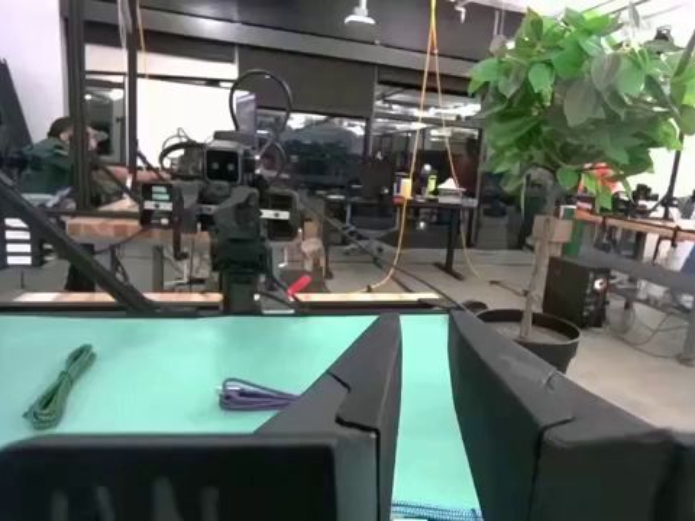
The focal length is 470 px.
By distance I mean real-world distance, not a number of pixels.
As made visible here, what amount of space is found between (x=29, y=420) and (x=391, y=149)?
4632mm

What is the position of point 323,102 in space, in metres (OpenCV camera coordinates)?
(-0.223, -1.555, 4.667)

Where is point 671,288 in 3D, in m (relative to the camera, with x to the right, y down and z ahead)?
(2.494, 0.217, 3.401)

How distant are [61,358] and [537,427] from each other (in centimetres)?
64.1

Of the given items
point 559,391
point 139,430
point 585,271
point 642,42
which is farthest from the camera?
point 585,271

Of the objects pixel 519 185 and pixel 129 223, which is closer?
pixel 519 185

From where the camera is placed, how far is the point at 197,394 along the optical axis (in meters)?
0.52

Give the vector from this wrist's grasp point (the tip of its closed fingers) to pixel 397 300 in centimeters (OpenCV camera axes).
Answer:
(7.4, 5.5, 77.2)

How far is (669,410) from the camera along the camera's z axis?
8.014ft

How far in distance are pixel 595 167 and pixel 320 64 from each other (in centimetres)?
459.4

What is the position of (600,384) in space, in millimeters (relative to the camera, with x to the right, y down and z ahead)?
(1537, 753, 2727)

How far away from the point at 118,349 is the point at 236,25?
4.56m

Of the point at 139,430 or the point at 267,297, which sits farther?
the point at 267,297

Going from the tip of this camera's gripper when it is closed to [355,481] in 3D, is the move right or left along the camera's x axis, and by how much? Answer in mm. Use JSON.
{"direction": "left", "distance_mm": 20}

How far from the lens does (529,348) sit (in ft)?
1.53

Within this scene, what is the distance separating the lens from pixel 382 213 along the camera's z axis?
494.2cm

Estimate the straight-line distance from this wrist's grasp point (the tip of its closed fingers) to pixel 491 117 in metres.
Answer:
0.38

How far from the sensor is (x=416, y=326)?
2.503 ft

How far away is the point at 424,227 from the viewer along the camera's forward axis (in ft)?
17.41

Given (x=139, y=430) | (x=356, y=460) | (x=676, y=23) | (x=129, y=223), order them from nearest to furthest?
(x=356, y=460) < (x=139, y=430) < (x=129, y=223) < (x=676, y=23)

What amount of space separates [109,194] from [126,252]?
33.3 cm

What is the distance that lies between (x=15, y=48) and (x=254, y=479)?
440.6cm

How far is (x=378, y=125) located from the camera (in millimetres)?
4787

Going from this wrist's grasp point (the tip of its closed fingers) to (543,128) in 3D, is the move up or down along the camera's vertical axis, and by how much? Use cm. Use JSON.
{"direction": "up", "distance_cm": 13.8}

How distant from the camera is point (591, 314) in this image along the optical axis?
3.63m

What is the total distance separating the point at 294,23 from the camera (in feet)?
14.88

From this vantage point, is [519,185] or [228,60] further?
[228,60]
